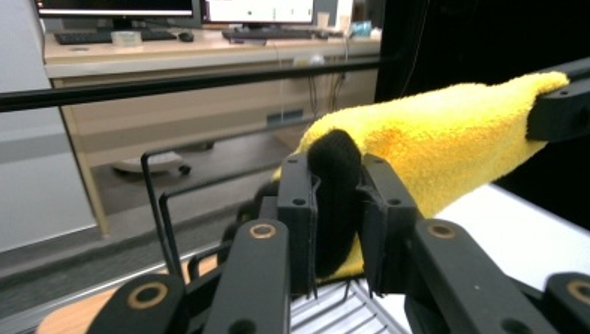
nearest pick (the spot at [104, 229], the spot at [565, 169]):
The spot at [565, 169].
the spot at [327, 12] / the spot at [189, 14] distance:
3 feet.
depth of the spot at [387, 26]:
5 feet.
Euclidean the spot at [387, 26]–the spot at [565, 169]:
3 feet.
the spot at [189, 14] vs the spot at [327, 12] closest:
The spot at [189, 14].
